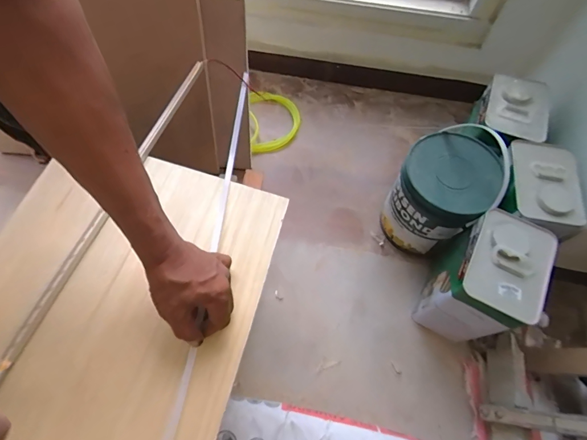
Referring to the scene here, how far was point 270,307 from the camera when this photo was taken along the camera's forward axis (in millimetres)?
691

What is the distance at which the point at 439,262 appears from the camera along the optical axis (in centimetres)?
71.3

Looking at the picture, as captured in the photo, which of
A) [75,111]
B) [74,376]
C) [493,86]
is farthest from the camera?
[493,86]

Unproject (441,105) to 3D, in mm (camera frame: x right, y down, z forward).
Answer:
(414, -318, 967)

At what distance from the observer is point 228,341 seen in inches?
16.98

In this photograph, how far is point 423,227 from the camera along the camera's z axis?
2.124ft

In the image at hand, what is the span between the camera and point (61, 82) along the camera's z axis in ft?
0.826

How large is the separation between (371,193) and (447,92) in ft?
1.369

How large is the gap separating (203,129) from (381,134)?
1.486ft

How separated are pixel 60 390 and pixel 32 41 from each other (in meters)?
0.352

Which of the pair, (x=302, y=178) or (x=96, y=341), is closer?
(x=96, y=341)

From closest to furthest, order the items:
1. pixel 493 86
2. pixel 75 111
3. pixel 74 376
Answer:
pixel 75 111
pixel 74 376
pixel 493 86

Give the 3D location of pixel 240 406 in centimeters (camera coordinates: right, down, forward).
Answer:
(-8.3, 29.3, 54.4)

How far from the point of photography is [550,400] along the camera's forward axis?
62.0 centimetres

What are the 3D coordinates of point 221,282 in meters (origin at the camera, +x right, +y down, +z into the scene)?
(-0.079, 0.069, 0.379)

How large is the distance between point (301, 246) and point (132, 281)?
1.247ft

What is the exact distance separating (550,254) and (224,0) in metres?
0.661

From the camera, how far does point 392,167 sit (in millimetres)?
865

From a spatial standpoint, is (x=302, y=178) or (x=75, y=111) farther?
(x=302, y=178)

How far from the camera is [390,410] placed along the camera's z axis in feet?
2.005

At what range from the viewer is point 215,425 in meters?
0.393

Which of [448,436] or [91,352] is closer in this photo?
[91,352]

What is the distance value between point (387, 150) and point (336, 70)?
0.280 metres
